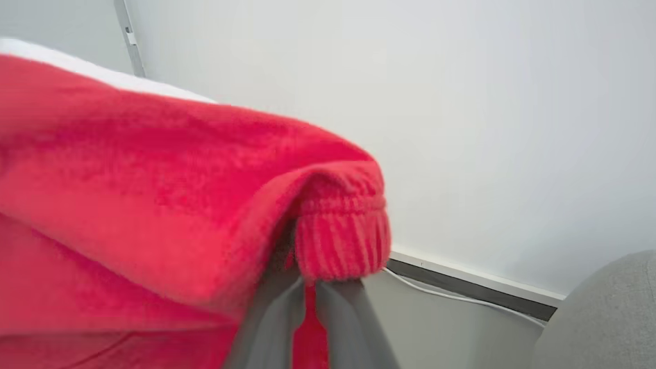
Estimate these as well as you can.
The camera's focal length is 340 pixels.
Quick one: depth of the point at (362, 110)?
From the lens, the point at (362, 110) is about 57.7 cm away.

Determine the distance from the point at (362, 110) to the point at (432, 137).
As the crow flies, the point at (362, 110) to the point at (432, 137) is 11.7 cm.

Does the camera see the point at (432, 137) from a shorter distance than the point at (166, 3)? Answer yes or no.
yes

